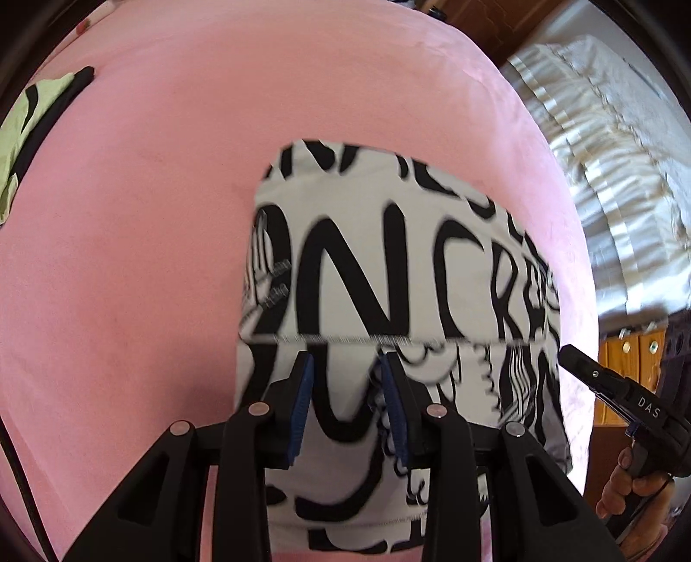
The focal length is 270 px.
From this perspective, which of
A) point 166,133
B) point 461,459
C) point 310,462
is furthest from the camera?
point 166,133

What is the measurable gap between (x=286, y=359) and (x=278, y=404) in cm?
5.3

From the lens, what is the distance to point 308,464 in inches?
4.86

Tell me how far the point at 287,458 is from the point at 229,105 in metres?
0.297

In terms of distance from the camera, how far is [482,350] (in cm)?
17.2

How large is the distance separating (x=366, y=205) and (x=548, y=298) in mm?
230

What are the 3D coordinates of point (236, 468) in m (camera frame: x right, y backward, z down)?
(-0.027, -0.053, 0.045)

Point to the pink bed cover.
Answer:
(151, 260)

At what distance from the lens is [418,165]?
0.194 m

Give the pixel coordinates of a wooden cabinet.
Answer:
[626, 368]

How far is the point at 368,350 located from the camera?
0.145 metres

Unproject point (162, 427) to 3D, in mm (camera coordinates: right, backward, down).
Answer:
(-107, -114, 79)

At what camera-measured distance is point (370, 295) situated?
0.504 feet

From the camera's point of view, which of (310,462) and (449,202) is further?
(449,202)

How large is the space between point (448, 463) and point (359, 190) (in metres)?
0.162

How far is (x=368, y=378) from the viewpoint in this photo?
0.462ft

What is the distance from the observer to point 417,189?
0.186 meters

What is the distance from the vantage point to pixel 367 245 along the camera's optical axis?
161mm

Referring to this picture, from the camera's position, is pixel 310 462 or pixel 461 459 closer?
pixel 461 459

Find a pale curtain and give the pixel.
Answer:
(604, 173)
